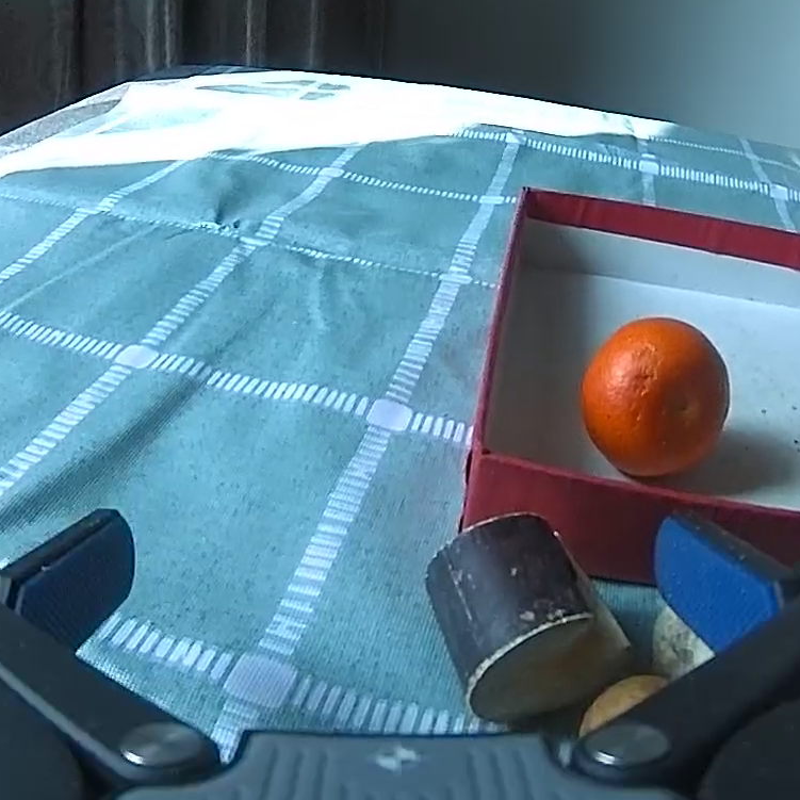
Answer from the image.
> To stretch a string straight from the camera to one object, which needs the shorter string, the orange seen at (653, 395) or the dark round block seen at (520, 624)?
the dark round block
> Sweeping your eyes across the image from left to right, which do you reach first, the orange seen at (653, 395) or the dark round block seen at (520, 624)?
the dark round block
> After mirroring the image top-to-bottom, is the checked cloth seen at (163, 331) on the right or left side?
left
